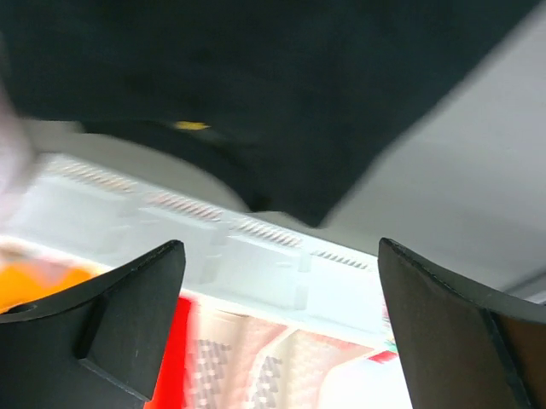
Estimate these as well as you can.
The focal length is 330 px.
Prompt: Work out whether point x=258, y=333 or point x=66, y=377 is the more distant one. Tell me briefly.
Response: Point x=258, y=333 is further away.

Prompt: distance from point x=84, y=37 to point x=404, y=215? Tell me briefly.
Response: My estimate is 0.254 m.

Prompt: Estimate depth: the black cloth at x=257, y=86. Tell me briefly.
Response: About 0.190 m from the camera.

